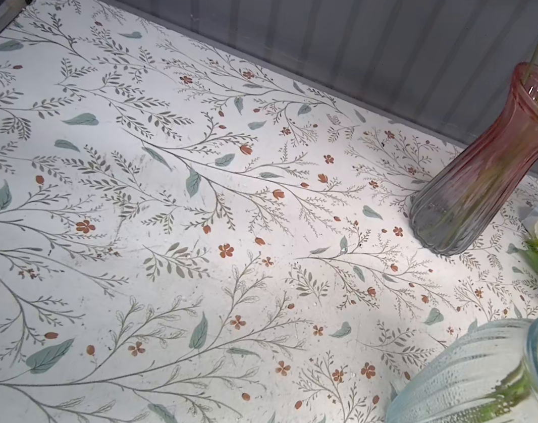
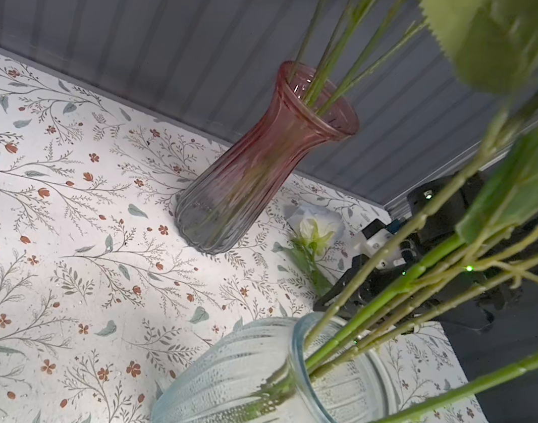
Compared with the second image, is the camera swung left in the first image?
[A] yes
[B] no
[A]
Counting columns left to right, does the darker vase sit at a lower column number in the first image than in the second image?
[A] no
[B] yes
[A]
